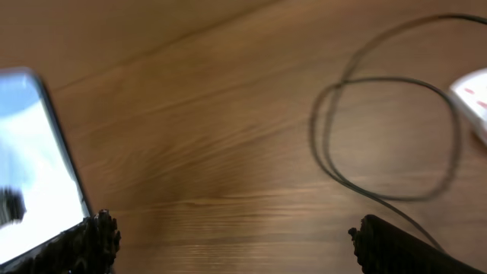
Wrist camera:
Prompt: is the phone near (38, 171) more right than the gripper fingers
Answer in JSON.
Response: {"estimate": false}

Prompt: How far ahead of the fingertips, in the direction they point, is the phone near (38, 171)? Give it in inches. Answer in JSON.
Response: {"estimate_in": 1.6}

